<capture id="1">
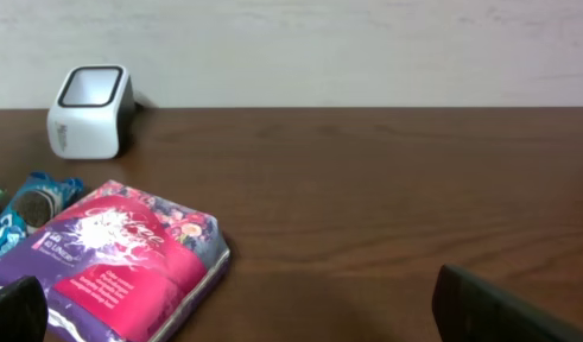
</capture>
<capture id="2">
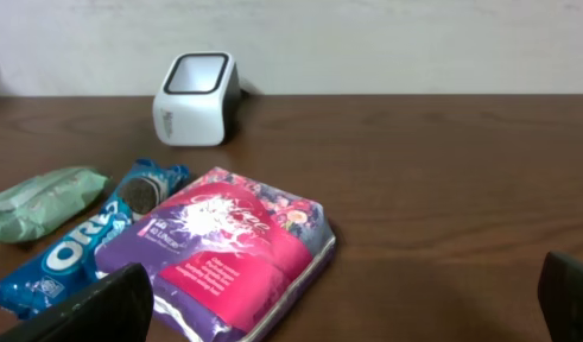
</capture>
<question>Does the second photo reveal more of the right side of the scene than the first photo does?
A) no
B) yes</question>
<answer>A</answer>
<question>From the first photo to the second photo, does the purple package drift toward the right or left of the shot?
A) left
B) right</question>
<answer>B</answer>
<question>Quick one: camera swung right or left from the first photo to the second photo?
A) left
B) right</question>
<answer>A</answer>
